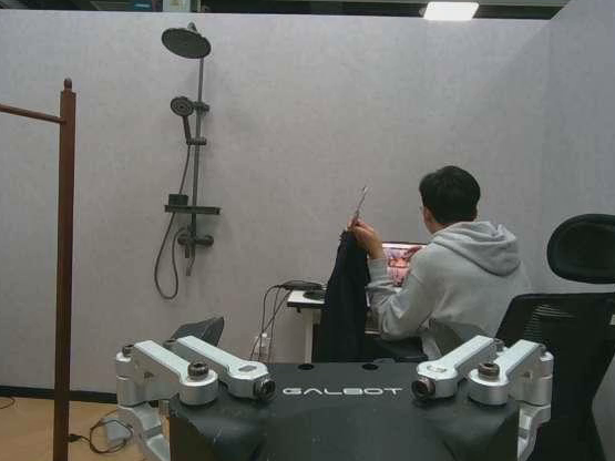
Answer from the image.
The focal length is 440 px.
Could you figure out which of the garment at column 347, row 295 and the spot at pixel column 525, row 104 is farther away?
The spot at pixel column 525, row 104
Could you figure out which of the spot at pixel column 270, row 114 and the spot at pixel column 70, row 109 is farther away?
The spot at pixel column 270, row 114
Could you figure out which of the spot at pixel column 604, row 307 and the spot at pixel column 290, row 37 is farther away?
The spot at pixel column 290, row 37
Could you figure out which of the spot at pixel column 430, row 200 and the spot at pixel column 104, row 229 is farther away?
The spot at pixel column 104, row 229
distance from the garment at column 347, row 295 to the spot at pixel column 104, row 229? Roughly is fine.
~5 ft
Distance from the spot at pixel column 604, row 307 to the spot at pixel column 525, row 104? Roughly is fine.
~5 ft
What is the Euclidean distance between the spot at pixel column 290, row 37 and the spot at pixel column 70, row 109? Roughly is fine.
~4 ft
